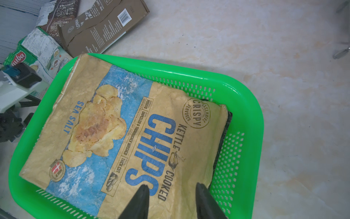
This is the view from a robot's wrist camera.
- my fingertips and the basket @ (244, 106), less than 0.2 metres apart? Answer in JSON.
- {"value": true}
